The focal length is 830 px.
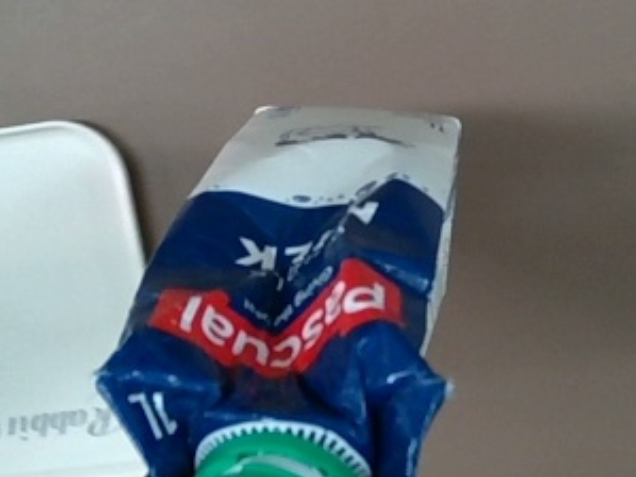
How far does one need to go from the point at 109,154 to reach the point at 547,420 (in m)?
0.28

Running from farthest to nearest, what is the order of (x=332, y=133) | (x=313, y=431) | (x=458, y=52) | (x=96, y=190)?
(x=96, y=190)
(x=458, y=52)
(x=332, y=133)
(x=313, y=431)

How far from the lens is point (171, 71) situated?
427mm

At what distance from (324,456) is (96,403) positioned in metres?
0.39

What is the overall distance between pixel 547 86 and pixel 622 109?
1.61 inches

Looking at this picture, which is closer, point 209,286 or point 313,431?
point 313,431

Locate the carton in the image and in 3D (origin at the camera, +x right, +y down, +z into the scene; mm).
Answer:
(300, 297), at (-3, 10, 149)

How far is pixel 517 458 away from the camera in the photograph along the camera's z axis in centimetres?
47.7

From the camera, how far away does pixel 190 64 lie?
1.396 feet

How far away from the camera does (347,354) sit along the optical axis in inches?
5.05

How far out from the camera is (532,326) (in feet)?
1.49

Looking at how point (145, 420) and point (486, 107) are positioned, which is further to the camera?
point (486, 107)

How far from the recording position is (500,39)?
1.351 feet

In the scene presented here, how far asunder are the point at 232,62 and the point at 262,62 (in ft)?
0.05

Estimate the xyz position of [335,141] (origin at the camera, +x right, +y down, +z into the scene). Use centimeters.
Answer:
(0.5, -2.6, 21.9)

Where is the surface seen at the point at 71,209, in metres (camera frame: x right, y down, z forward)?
(-0.132, -0.016, 0.447)

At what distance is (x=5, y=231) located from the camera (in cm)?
45.4

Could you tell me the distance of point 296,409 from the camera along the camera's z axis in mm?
123
